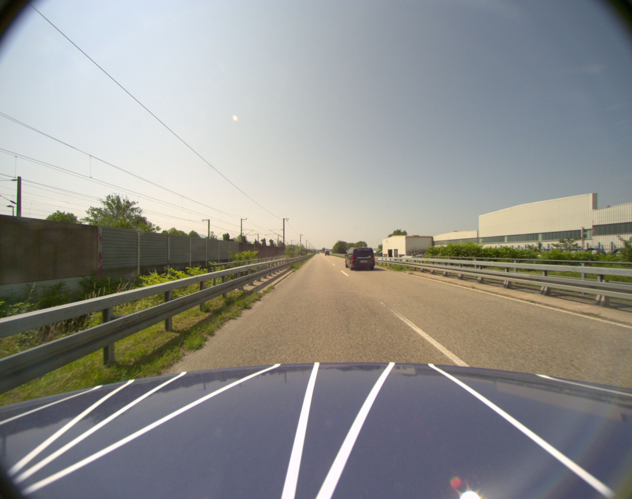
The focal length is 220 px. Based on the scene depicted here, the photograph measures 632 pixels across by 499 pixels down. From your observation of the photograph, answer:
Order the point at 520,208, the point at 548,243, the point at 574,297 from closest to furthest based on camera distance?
the point at 574,297
the point at 548,243
the point at 520,208

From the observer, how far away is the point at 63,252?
863 cm

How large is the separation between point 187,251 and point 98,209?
75.2 meters

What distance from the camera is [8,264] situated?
7123mm

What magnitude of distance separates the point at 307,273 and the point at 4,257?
14063 mm

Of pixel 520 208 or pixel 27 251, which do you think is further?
pixel 520 208

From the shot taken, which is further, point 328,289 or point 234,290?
point 328,289

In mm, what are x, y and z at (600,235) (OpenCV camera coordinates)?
(39992, -2295, 31338)

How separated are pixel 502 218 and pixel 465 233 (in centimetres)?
1102

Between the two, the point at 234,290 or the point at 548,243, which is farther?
the point at 548,243

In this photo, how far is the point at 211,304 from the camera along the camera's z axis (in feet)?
18.8

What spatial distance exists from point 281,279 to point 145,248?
8107 millimetres

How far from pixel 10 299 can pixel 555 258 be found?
25963mm

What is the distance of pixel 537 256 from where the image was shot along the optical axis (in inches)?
636

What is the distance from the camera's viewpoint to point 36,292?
7.01 m

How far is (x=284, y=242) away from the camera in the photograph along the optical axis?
6418 centimetres

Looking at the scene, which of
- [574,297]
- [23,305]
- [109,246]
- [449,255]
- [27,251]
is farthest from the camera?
[449,255]

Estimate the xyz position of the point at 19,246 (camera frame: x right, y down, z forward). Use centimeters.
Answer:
(-989, -19, 738)

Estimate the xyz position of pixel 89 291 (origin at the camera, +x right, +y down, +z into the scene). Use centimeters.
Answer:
(-984, 168, 957)

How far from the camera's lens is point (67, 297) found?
8512 mm

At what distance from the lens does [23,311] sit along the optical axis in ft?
20.5

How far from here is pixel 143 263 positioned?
1281cm

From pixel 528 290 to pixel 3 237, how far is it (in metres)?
16.5
